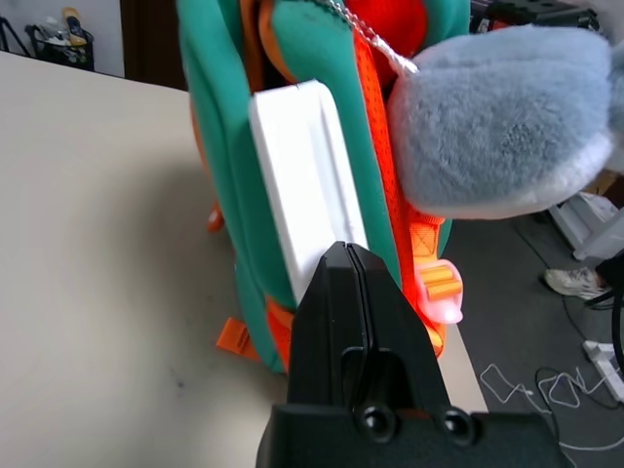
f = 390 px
Any idea how far the case near (300, 185) is from the point at (342, 258)?
1. 1.3 inches 2. 2.2 inches
Answer: 1
From where the camera stands, is the point at (314, 372) or the case near (300, 185) closer?
1. the point at (314, 372) 2. the case near (300, 185)
Answer: 1
camera to the point at (315, 37) distance pls
1. 3.2 inches 2. 5.5 inches
Answer: 2
What's the straight distance from the point at (315, 37) over to the point at (269, 102)?
1. 0.7 inches 2. 0.4 inches 3. 1.3 inches 4. 2.4 inches
Answer: 3
How far off is the point at (342, 258) from whoever took this picture?
1. 6.8 inches 2. 4.5 inches
Answer: 2
Report the point-to-point distance between the point at (306, 214) and the point at (314, 372).
1. 2.6 inches 2. 5.2 inches
Answer: 1
please estimate depth for the point at (292, 164)
1. 8.9 inches 2. 5.2 inches
Answer: 2
